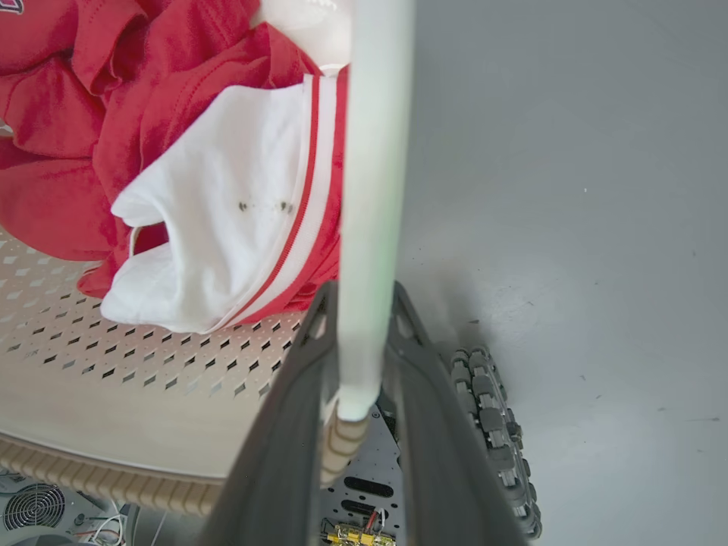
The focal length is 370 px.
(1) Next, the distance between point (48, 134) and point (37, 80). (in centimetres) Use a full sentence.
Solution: From point (48, 134) to point (37, 80) it is 2.7 centimetres.
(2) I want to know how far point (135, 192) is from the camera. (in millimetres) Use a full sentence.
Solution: Looking through the camera, point (135, 192) is about 151 millimetres away.
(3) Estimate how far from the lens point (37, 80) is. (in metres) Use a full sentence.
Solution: Point (37, 80) sits 0.178 metres from the camera.
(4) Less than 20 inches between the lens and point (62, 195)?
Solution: Yes
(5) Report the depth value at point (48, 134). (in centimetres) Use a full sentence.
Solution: Looking through the camera, point (48, 134) is about 18.9 centimetres away.
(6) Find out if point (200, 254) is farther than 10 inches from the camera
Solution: No
